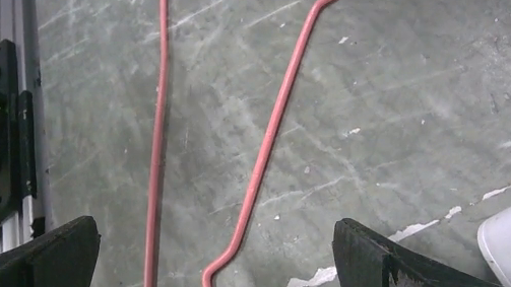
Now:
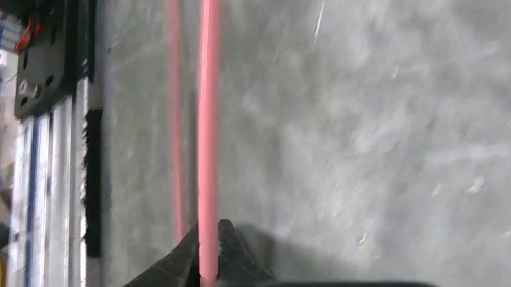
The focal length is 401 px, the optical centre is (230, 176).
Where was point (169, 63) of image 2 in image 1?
[94, 174]
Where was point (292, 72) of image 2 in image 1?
[174, 168]
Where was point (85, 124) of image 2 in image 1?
[31, 231]
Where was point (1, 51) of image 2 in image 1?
out of view
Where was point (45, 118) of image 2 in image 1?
out of view
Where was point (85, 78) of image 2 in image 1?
[29, 195]
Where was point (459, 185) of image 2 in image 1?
[270, 217]
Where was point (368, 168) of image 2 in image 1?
[224, 219]
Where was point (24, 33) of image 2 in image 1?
out of view
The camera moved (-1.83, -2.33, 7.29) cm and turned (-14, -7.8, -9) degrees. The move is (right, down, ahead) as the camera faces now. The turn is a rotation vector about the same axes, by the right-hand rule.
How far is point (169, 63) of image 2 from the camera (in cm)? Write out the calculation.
Match in image 1: (94, 174)
Lens distortion: small
Without the rotation = (94, 174) rotated by (14, 7.8, 9) degrees = (158, 59)
Disparity in x = 158 - 169 = -11 px
Pixels from centre = 158 - 230 = -72 px
Depth = (focal length * move right - pixels from centre * move ahead) / disparity = (401 * (-1.83) - (-72) * 7.29) / (-11) = (-733.83 - (-524.88)) / (-11) = -208.95 / (-11) = 19.0 cm
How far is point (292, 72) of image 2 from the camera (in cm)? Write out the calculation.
Match in image 1: (174, 168)
Lens distortion: small
Without the rotation = (174, 168) rotated by (14, 7.8, 9) degrees = (238, 64)
Disparity in x = 238 - 292 = -54 px
Pixels from centre = 238 - 230 = 8 px
Depth = (focal length * move right - pixels from centre * move ahead) / disparity = (401 * (-1.83) - 8 * 7.29) / (-54) = (-733.83 - 58.32) / (-54) = -792.15 / (-54) = 14.7 cm
